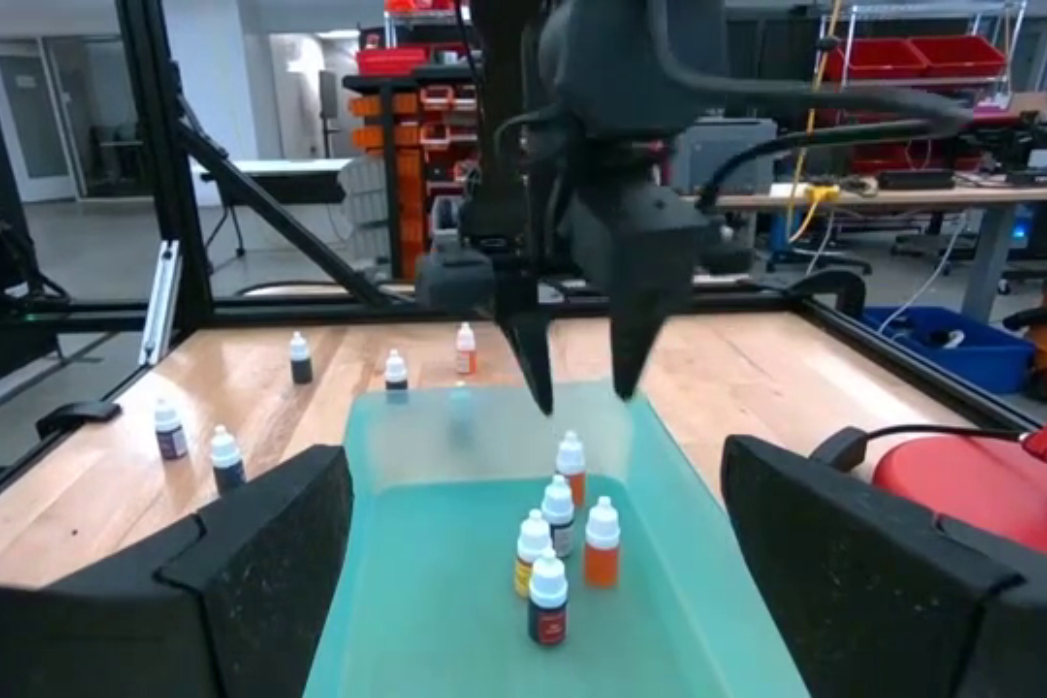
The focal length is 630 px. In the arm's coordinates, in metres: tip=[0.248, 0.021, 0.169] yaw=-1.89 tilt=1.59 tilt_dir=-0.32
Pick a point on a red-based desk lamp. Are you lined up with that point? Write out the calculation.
Red-based desk lamp: pixel (1009, 481)
Spot straight below the gripper: below the picture
Error right in the picture ≈ 0.285 m
Error up in the picture ≈ 0.213 m
Picture right, in the arm's axes = (cos(yaw), sin(yaw)) = (cos(-1.89), sin(-1.89)) = (-0.314, -0.949)
Picture up, in the arm's axes = (-sin(yaw), cos(yaw)) = (0.949, -0.314)
Move = error right × picture right + error up × picture up = 0.285 × (-0.314, -0.949) + 0.213 × (0.949, -0.314) = (0.113, -0.337) m
Goal = tip + move = (0.248, 0.021) + (0.113, -0.337) = (0.361, -0.316) m
Distance to move = √(0.113² + (-0.337)²) = 0.355 m
Lined up (within 0.02 m)? 0.355 ≥ 0.02, so no
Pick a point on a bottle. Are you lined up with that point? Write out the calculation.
Bottle: pixel (603, 516)
Spot straight below the gripper: below the picture
Error right in the picture ≈ 0.048 m
Error up in the picture ≈ 0.178 m
Picture right, in the arm's axes = (cos(yaw), sin(yaw)) = (cos(-1.89), sin(-1.89)) = (-0.314, -0.949)
Picture up, in the arm's axes = (-sin(yaw), cos(yaw)) = (0.949, -0.314)
Move = error right × picture right + error up × picture up = 0.048 × (-0.314, -0.949) + 0.178 × (0.949, -0.314) = (0.154, -0.101) m
Goal = tip + move = (0.248, 0.021) + (0.154, -0.101) = (0.402, -0.080) m
Distance to move = √(0.154² + (-0.101)²) = 0.184 m
Lined up (within 0.02 m)? 0.184 ≥ 0.02, so no
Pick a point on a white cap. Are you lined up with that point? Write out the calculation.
White cap: pixel (569, 462)
Spot straight below the gripper: below the picture
Error right in the picture ≈ 0.038 m
Error up in the picture ≈ 0.244 m
Picture right, in the arm's axes = (cos(yaw), sin(yaw)) = (cos(-1.89), sin(-1.89)) = (-0.314, -0.949)
Picture up, in the arm's axes = (-sin(yaw), cos(yaw)) = (0.949, -0.314)
Move = error right × picture right + error up × picture up = 0.038 × (-0.314, -0.949) + 0.244 × (0.949, -0.314) = (0.220, -0.113) m
Goal = tip + move = (0.248, 0.021) + (0.220, -0.113) = (0.468, -0.092) m
Distance to move = √(0.220² + (-0.113)²) = 0.247 m
Lined up (within 0.02 m)? 0.247 ≥ 0.02, so no
